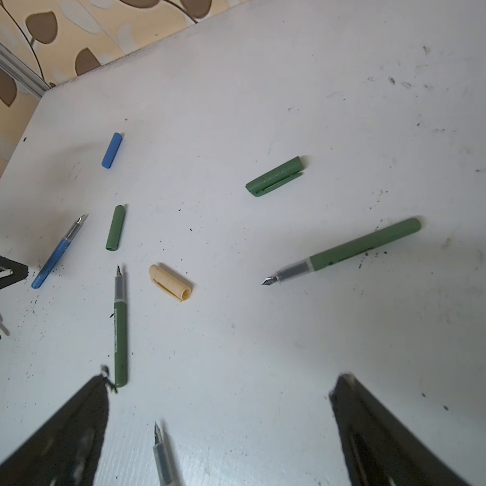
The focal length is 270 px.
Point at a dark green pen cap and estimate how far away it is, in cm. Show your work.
Location: (286, 173)
Opposite edges: (249, 192), (302, 164)
Size in the image = √((302 - 249)² + (192 - 164)²) = 60 px
True size ≈ 5.5 cm
Depth = focal length × true size / size in the image = 270 × 5.5 / 60 = 24.8 cm
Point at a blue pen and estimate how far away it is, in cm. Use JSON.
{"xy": [62, 247], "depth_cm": 39.7}
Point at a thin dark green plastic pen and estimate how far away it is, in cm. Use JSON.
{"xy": [121, 328], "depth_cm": 28.9}
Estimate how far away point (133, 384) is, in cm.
26.5
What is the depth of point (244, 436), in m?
0.20
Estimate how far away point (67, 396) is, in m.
0.30
